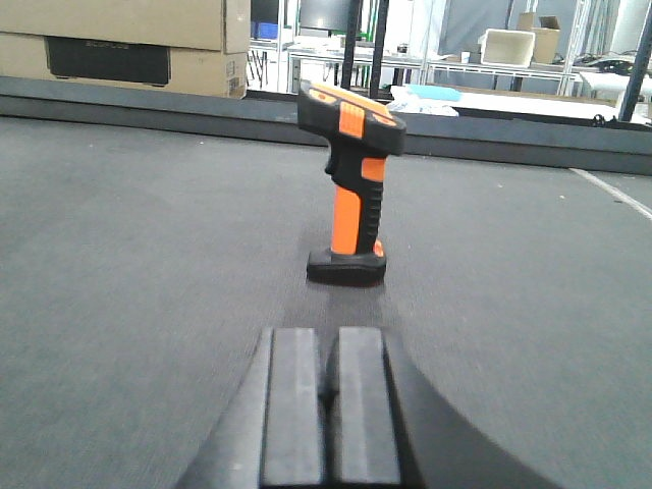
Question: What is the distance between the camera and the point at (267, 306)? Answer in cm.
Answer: The point at (267, 306) sits about 43.7 cm away.

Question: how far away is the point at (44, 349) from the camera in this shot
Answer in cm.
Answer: Depth: 35.9 cm.

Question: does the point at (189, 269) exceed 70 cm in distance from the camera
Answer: no

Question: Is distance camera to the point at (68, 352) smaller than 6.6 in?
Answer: no

